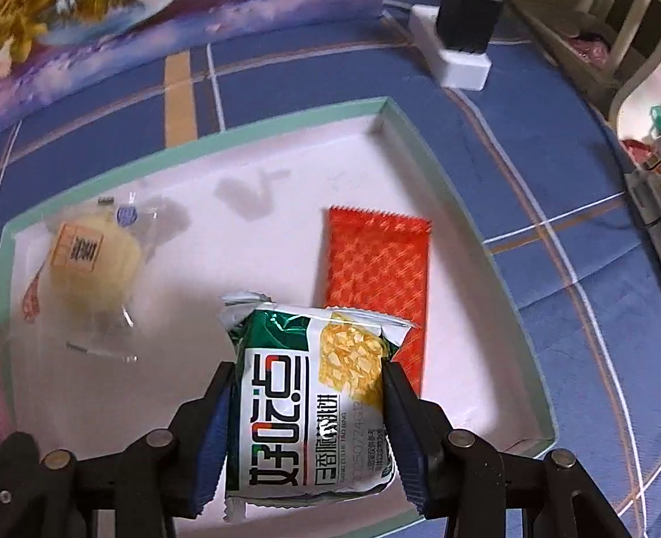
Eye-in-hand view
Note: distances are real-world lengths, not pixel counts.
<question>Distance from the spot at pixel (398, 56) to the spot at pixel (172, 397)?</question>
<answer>13.1 inches.</answer>
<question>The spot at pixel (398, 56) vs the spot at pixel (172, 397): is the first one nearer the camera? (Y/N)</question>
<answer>N.</answer>
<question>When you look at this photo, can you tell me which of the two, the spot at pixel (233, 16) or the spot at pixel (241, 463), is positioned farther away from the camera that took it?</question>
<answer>The spot at pixel (233, 16).</answer>
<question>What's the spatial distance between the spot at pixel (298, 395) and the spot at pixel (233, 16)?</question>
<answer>13.9 inches.</answer>
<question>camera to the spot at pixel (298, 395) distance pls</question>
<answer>3.8 inches.</answer>
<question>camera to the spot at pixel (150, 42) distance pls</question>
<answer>10.7 inches.</answer>
